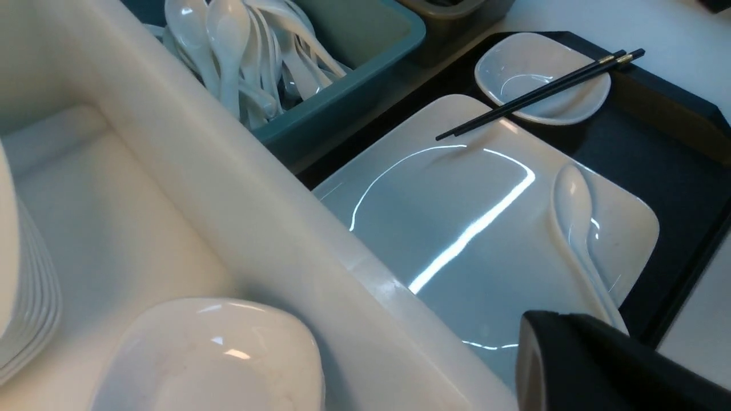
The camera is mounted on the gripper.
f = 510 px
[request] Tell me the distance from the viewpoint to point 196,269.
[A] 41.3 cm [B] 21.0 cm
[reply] A
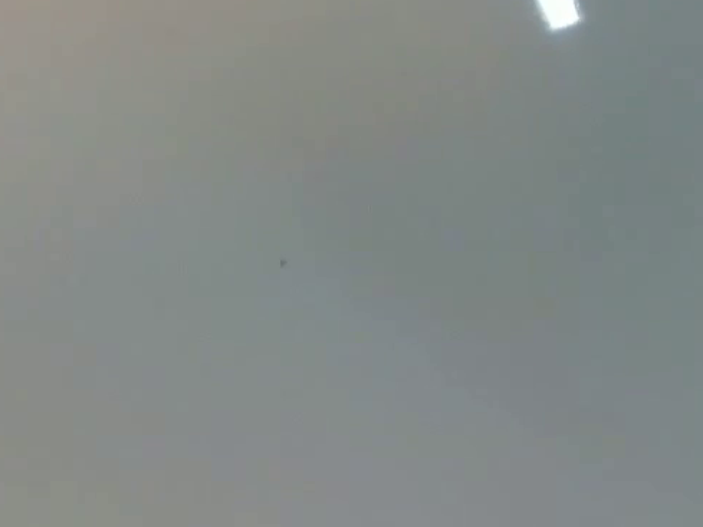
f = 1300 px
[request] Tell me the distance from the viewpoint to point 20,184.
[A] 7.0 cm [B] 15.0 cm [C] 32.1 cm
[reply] B
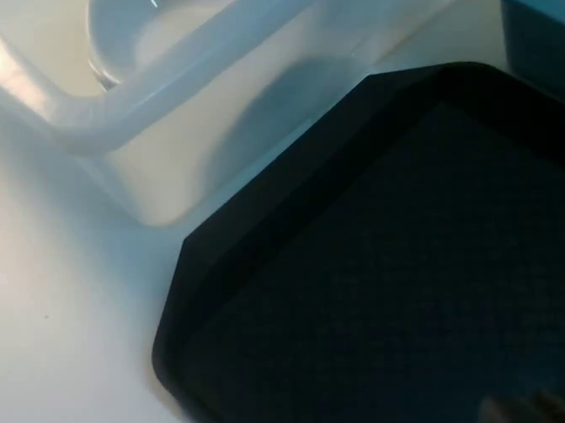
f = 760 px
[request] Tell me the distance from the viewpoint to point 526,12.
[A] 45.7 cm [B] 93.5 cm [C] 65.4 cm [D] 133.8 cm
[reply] A
